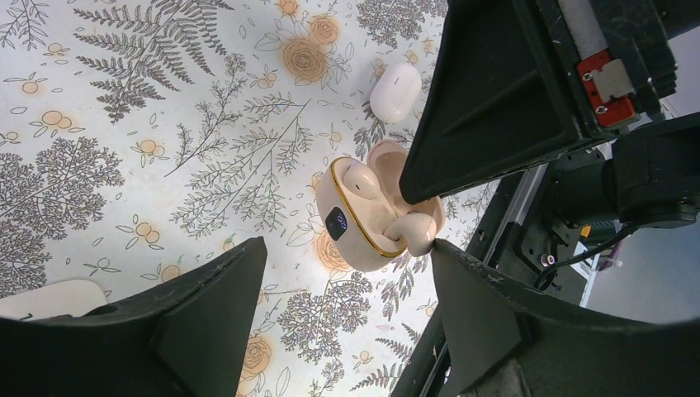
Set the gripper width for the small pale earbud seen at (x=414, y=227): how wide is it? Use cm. 1.7 cm
